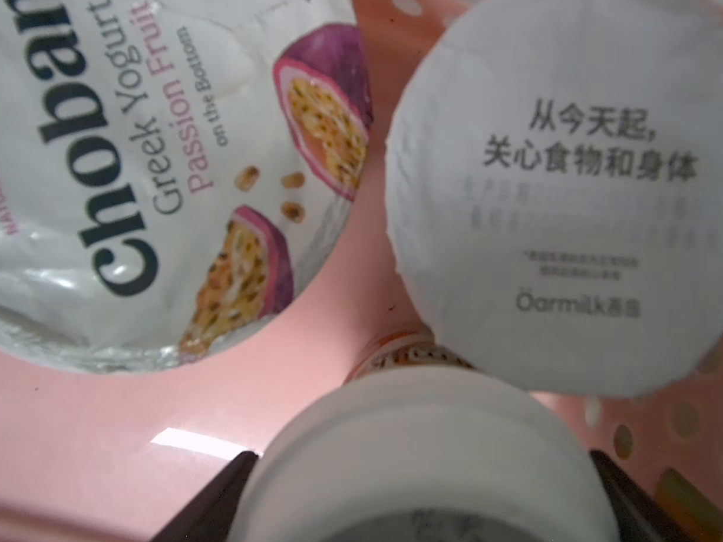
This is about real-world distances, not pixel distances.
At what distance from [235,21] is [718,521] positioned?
0.13 metres

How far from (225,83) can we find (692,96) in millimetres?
82

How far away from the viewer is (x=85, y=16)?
0.07 metres

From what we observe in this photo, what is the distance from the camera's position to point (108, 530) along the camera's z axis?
153 mm

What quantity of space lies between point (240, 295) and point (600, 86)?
0.07 meters

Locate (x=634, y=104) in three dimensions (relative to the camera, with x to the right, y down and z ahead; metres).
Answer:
(0.046, -0.026, 0.060)

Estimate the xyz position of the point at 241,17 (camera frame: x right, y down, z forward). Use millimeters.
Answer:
(-21, -43, 74)

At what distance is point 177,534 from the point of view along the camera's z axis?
76 millimetres

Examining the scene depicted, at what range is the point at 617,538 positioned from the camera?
0.07 meters

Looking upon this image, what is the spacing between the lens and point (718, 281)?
2.43 inches

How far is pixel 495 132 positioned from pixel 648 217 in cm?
3.0

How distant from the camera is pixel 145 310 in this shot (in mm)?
79

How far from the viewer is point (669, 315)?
6.3 centimetres

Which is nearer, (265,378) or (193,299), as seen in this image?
(193,299)

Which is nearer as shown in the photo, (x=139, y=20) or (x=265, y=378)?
(x=139, y=20)

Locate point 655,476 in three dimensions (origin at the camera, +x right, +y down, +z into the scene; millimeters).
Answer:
(72, 47, 91)

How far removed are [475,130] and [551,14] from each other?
0.071ft

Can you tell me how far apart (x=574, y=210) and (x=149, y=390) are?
0.459ft

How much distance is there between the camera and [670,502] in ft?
0.28

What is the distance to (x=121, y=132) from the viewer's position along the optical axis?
0.252ft

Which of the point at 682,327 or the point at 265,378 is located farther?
the point at 265,378
